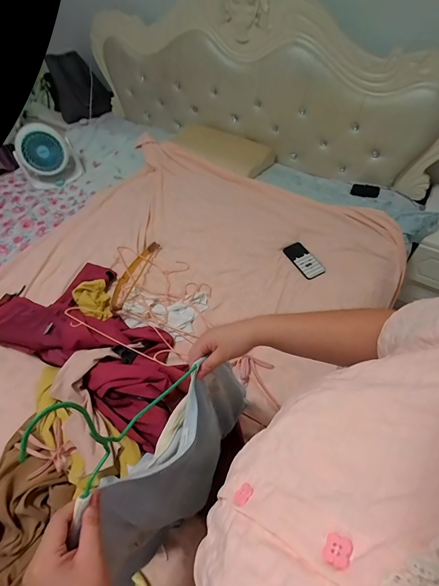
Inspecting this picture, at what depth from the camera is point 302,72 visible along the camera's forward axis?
1.116 m

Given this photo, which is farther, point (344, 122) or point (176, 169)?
point (176, 169)

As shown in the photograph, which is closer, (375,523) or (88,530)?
(375,523)

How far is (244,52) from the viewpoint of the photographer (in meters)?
1.184

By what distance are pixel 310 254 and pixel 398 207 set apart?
1.221 feet

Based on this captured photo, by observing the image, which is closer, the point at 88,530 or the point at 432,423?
the point at 432,423

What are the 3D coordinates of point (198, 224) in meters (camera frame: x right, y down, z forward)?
(-0.081, -0.258, 1.177)

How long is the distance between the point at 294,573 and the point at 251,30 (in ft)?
4.855

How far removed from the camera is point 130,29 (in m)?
1.342

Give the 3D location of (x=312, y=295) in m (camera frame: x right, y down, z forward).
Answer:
(0.310, 0.010, 1.040)

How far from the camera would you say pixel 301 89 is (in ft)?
3.800

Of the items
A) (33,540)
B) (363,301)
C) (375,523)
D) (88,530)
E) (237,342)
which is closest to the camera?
(375,523)

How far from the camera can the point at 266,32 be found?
1113 millimetres

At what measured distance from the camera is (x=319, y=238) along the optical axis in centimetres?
109.0

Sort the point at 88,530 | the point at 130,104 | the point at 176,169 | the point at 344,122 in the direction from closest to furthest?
the point at 88,530 → the point at 344,122 → the point at 176,169 → the point at 130,104

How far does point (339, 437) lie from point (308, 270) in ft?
2.910

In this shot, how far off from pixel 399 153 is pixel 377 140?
0.093m

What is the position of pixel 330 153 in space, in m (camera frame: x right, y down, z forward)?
(0.442, -0.551, 1.235)

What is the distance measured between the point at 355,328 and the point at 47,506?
2.416 feet

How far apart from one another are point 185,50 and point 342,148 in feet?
2.474

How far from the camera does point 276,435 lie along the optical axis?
0.258 m

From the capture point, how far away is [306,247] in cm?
109.9

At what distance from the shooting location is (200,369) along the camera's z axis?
442 mm
